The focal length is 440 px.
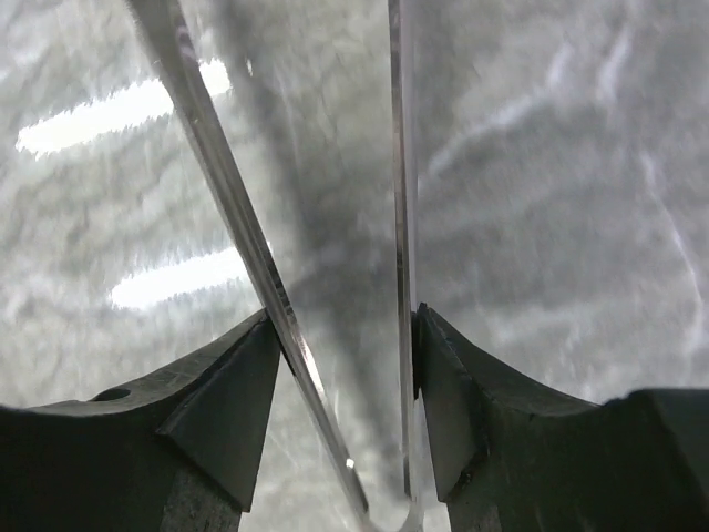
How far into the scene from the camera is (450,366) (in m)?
0.09

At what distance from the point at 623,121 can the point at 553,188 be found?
1.08 inches

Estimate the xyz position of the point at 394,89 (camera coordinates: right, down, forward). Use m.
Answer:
(0.009, -0.051, 0.128)

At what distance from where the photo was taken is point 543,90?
0.418 ft

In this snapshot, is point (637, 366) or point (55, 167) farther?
point (637, 366)

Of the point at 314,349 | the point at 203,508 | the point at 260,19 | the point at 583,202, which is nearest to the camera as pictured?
the point at 203,508

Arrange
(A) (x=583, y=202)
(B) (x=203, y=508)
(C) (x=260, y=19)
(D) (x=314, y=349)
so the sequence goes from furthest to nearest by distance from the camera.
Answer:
1. (D) (x=314, y=349)
2. (A) (x=583, y=202)
3. (C) (x=260, y=19)
4. (B) (x=203, y=508)

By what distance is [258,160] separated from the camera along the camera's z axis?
13.7 cm

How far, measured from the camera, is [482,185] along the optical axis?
13.9 centimetres

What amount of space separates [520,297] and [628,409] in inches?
4.97

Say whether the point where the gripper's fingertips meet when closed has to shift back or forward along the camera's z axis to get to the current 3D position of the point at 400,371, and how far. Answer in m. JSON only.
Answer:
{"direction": "forward", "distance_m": 0.022}

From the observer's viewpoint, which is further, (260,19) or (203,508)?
(260,19)

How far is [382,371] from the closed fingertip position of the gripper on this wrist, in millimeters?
35

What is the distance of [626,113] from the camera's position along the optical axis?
0.425 feet

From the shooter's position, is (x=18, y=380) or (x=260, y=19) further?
(x=18, y=380)

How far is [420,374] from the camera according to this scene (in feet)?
0.45

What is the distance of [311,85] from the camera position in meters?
0.13

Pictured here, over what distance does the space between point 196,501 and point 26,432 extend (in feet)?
0.14

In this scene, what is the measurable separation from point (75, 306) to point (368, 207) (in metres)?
0.12

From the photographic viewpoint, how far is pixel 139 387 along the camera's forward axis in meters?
0.08

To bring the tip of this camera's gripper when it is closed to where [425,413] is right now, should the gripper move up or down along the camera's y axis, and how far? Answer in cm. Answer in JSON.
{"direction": "down", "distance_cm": 2.5}

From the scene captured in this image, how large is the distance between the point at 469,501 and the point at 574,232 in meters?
0.10

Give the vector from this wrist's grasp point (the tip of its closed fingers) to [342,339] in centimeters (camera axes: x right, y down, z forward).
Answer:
(-0.2, 1.0, 1.6)

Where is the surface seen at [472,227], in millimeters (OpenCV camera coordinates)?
(37, -12, 145)

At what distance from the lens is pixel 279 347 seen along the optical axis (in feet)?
0.48

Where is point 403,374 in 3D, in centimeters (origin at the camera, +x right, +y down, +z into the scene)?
(1.6, 4.3, 17.1)
